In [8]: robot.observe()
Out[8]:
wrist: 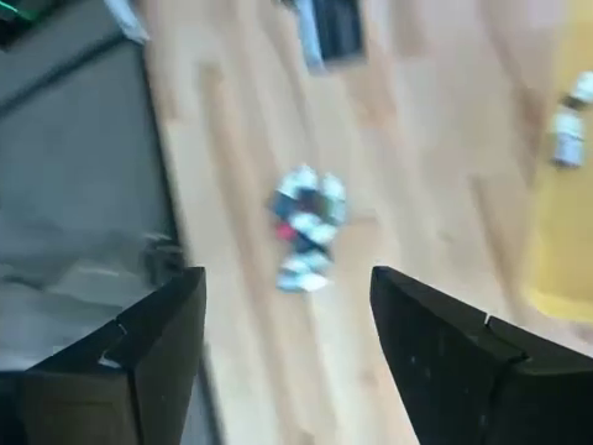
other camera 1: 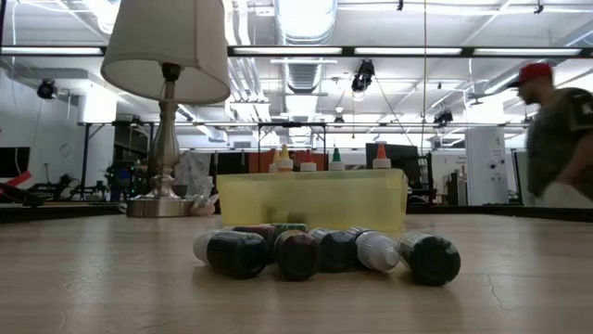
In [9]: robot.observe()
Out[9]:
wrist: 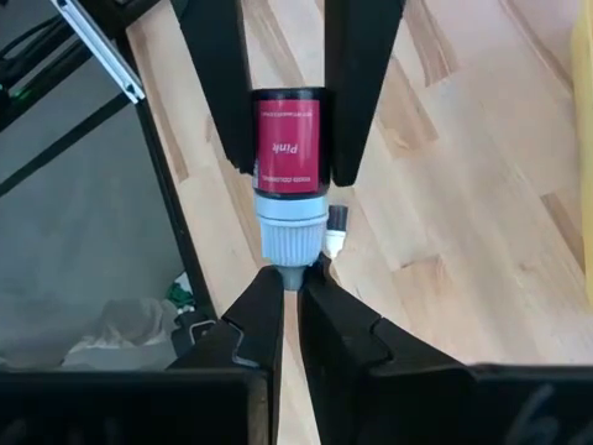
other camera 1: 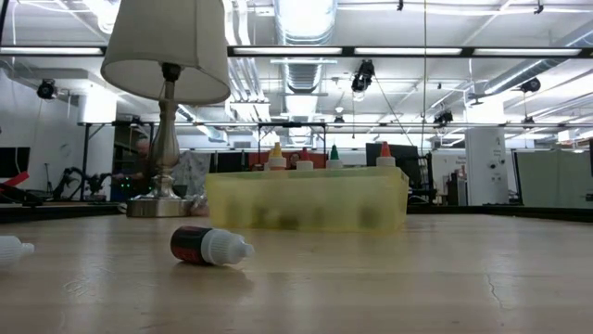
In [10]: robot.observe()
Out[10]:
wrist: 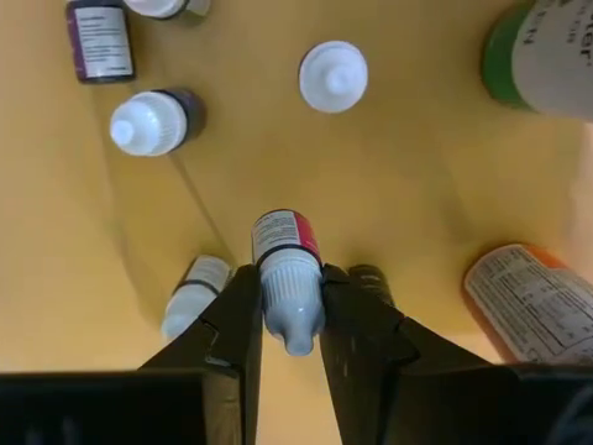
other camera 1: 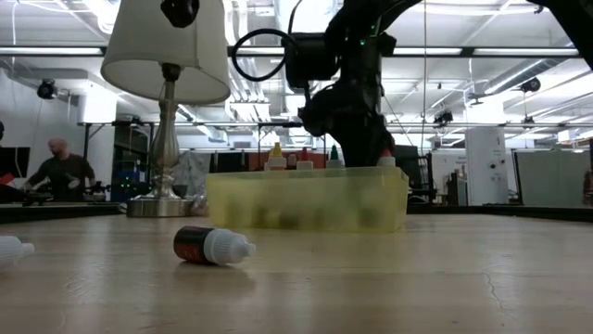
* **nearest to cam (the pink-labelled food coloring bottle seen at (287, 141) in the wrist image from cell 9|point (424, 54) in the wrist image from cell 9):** pink-labelled food coloring bottle seen at (287, 141) in the wrist image from cell 9
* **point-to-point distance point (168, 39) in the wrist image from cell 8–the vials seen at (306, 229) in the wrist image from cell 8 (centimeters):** 31.2
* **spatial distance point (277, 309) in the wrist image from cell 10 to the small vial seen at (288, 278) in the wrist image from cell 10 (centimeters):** 0.8
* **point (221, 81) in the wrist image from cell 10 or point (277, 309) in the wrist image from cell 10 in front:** point (277, 309) in the wrist image from cell 10
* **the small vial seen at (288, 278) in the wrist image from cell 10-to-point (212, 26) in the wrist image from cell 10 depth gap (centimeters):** 3.4
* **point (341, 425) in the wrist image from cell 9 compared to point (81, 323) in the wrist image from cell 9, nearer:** point (341, 425) in the wrist image from cell 9
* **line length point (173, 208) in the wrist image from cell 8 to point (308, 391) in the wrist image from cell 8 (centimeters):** 26.4
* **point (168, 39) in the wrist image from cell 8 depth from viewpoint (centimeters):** 50.3
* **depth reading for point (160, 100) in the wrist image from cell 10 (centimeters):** 10.5
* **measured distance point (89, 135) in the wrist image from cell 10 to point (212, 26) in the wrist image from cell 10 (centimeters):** 6.1
